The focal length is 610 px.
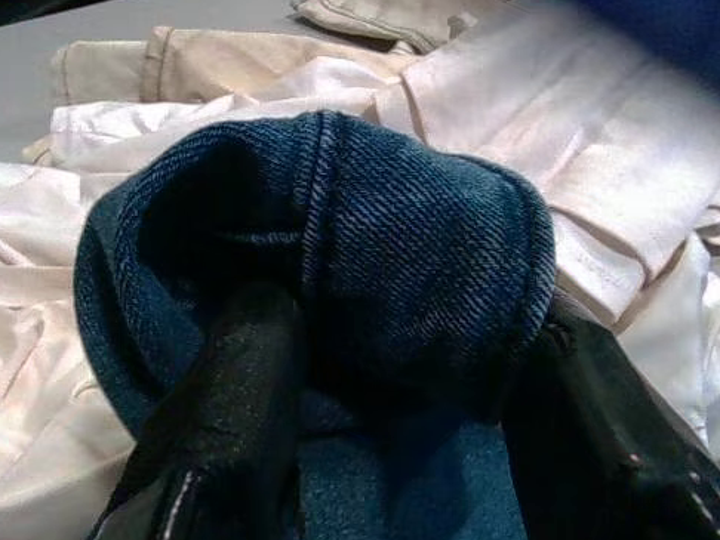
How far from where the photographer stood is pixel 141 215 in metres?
0.09

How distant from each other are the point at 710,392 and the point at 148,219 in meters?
0.23

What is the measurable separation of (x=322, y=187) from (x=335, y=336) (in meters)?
0.03

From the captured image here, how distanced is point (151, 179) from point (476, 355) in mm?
54

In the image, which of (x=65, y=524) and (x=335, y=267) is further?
(x=65, y=524)

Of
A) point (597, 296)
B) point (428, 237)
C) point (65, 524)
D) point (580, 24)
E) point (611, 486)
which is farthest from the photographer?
point (580, 24)

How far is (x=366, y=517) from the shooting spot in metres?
0.11

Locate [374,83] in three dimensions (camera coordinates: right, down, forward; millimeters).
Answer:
(8, -109, 351)

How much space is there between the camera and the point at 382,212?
0.287ft

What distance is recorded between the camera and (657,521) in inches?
2.41

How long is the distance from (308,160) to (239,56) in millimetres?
342

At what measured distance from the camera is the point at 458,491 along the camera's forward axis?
0.11m

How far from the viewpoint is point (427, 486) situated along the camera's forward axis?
11.4cm

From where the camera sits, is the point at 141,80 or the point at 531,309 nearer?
the point at 531,309

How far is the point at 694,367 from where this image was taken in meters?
0.23

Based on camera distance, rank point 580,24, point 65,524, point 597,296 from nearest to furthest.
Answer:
1. point 65,524
2. point 597,296
3. point 580,24

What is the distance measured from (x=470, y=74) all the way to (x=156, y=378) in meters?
0.28

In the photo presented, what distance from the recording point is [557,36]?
33.2 centimetres

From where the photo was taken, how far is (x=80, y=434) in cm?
20.3

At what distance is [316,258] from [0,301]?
0.23 metres

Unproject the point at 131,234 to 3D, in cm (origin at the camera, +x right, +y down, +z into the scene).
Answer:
(-3.4, -0.5, 8.9)

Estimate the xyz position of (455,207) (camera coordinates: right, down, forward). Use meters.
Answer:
(0.013, -0.009, 0.085)

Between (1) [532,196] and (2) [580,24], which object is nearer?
(1) [532,196]
